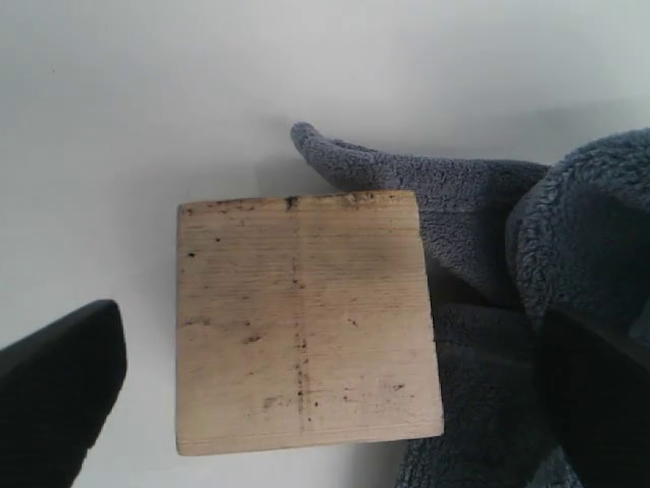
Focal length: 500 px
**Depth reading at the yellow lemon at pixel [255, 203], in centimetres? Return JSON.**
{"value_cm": null}

**Find the distance between point [601, 457] and the camera. Give it in centimetres. Return JSON.**
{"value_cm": 9.8}

**Estimate the camera's range to point [564, 127]. Give it in centimetres. Return JSON.**
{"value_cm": 25.8}

**Point to the towel, then give the depth in centimetres. Return JSON.**
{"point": [490, 233], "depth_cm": 20.4}

